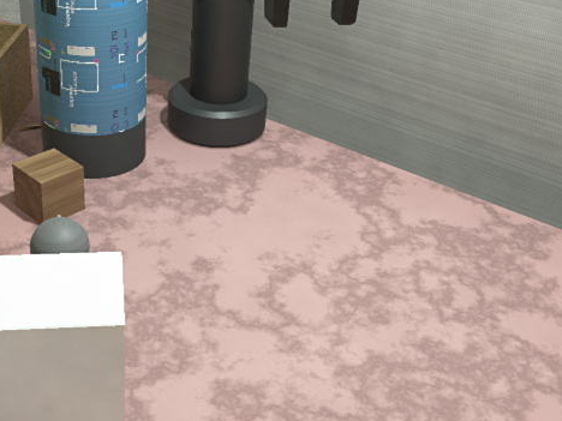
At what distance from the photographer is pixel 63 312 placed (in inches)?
14.51

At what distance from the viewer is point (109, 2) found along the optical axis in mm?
572

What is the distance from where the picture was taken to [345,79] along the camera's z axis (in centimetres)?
78.6

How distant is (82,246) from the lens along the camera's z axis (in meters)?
0.522

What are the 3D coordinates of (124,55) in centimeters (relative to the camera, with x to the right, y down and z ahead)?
(-11.9, -11.8, 60.2)

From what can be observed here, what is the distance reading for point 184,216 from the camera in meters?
0.613

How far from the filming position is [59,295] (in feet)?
1.241

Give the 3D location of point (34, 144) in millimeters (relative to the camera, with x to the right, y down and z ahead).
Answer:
(-215, -57, 685)

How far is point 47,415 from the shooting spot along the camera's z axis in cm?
38.9

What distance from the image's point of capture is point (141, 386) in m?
0.461

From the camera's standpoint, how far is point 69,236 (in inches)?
20.32

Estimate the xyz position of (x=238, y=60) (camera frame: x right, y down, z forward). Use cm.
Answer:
(-3.6, -12.9, 68.8)
